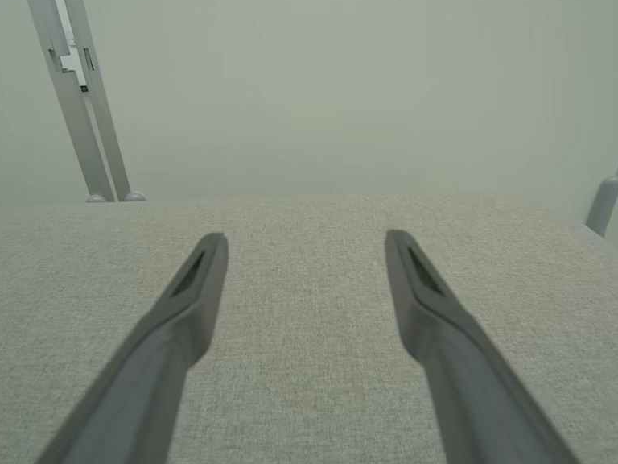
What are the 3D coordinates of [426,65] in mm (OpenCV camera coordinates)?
(198, -281, 670)

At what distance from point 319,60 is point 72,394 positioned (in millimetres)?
590

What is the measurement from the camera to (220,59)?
637mm

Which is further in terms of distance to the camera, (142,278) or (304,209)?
(304,209)

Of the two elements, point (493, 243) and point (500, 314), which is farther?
point (493, 243)

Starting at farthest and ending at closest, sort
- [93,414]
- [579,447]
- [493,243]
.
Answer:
1. [493,243]
2. [579,447]
3. [93,414]

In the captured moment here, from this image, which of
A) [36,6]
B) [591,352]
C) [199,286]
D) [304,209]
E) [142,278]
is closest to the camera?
[199,286]

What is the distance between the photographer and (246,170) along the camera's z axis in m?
0.746

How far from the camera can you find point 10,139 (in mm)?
678

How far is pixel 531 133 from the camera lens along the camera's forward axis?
0.749m

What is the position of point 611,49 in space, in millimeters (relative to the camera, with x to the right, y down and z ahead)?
(520, -313, 678)

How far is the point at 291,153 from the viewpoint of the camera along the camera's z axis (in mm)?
735

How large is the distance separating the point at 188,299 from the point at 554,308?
299mm

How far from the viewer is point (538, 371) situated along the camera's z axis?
0.250 meters

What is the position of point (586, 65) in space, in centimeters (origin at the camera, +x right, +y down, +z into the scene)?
(48.2, -28.9, 69.0)

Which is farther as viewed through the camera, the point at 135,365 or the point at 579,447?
the point at 579,447

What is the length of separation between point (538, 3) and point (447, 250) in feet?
1.741

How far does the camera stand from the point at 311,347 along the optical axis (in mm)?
260

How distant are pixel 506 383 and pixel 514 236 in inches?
13.91

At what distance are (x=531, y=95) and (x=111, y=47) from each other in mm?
725

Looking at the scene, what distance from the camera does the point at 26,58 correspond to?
610mm

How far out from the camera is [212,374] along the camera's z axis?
9.44 inches

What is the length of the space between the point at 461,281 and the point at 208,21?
544mm
